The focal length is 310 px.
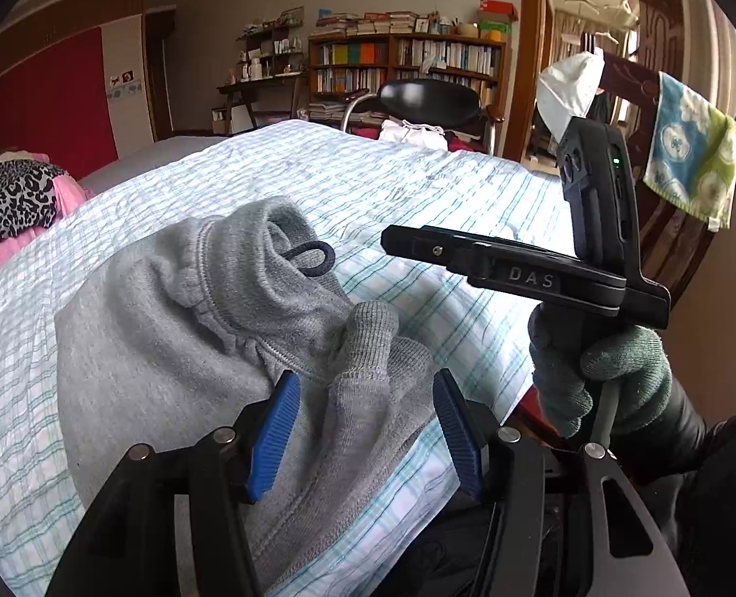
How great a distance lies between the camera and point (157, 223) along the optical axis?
1.409 feet

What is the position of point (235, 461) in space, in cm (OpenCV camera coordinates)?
(-3.6, 4.4, 6.9)

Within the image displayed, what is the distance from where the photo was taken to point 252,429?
0.081m

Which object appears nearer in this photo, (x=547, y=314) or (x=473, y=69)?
(x=547, y=314)

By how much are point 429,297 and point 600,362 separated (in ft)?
0.544

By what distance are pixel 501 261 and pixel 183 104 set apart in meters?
5.605

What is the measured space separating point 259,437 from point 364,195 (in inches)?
17.36

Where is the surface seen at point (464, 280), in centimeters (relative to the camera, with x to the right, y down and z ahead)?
(9.8, -1.8, 29.8)

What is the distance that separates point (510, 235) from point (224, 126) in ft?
12.460

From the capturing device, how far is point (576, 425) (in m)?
0.152

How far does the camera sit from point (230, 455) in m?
0.069

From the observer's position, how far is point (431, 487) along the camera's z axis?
183 mm

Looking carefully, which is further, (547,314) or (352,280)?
(352,280)

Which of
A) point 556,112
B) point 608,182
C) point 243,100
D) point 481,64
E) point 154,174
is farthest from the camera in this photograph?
point 243,100

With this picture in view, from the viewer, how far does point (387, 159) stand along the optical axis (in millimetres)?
602

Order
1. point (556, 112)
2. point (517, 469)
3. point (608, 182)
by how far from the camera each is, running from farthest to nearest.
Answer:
point (556, 112) > point (608, 182) > point (517, 469)

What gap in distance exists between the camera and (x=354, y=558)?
13.4 centimetres

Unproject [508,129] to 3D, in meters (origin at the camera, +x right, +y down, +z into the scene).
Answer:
(1.026, -1.230, 1.803)

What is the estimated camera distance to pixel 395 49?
5.522 feet

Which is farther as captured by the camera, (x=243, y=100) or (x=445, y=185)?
(x=243, y=100)

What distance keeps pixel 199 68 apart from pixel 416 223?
15.730ft

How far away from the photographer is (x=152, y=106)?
2.531 metres

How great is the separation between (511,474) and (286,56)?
349.6cm
